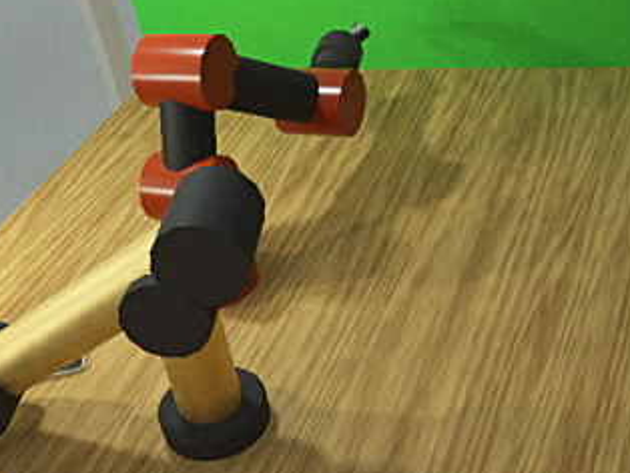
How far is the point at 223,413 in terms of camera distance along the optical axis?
3.429 ft

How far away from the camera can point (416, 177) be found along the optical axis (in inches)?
57.46

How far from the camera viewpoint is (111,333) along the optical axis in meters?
0.996

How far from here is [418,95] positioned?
1.670 m
